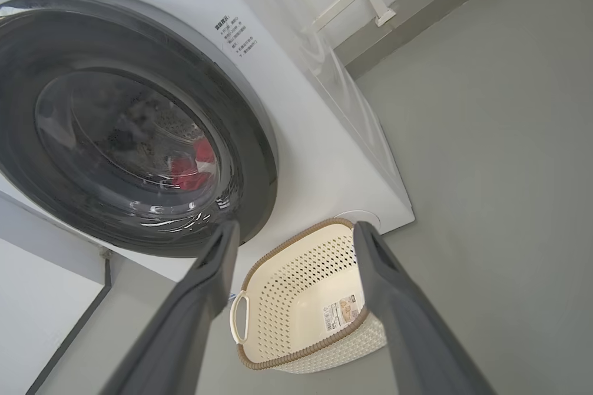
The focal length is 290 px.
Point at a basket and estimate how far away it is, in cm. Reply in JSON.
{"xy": [312, 326], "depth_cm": 58.7}
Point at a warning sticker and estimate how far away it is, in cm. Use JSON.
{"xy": [341, 311], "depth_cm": 56.1}
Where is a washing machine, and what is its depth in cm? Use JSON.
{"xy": [121, 93], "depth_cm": 48.1}
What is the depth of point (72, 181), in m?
0.507
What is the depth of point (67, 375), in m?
1.315
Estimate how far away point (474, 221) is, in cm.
49.3
